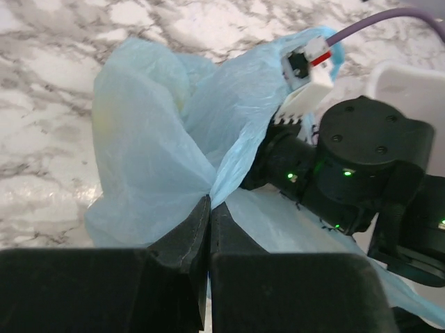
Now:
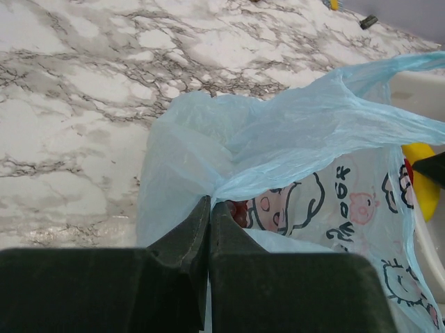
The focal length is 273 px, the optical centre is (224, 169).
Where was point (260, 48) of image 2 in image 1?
[249, 25]
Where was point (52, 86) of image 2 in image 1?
[8, 73]
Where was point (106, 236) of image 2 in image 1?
[78, 244]
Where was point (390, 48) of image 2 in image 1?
[389, 24]
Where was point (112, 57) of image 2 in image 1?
[78, 37]
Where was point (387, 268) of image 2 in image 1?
hidden
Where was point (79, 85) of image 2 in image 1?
[41, 72]
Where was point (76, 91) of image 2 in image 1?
[38, 79]
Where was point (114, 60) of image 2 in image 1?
[81, 40]
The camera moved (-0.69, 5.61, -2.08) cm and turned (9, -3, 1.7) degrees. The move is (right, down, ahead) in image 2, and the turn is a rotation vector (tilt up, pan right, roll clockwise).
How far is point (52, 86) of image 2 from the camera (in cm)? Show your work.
In image 1: (8, 73)
Lens distortion: small
Corrected for the turn = (8, 73) rotated by (-9, 3, -1.7) degrees = (36, 127)
Shift in y = 127 - 86 = 41 px
Pixels from centre = 127 - 169 = -42 px
Depth = (focal length * move down - pixels from centre * move ahead) / shift = (273 * 5.61 - (-42) * (-2.08)) / 41 = (1531.53 - 87.36) / 41 = 1444.17 / 41 = 35.2 cm
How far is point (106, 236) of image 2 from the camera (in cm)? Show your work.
In image 1: (78, 244)
Lens distortion: small
Corrected for the turn = (78, 244) rotated by (-9, 3, -1.7) degrees = (91, 294)
Shift in y = 294 - 236 = 58 px
Pixels from centre = 294 - 169 = 125 px
Depth = (focal length * move down - pixels from centre * move ahead) / shift = (273 * 5.61 - 125 * (-2.08)) / 58 = (1531.53 - (-260)) / 58 = 1791.53 / 58 = 30.9 cm
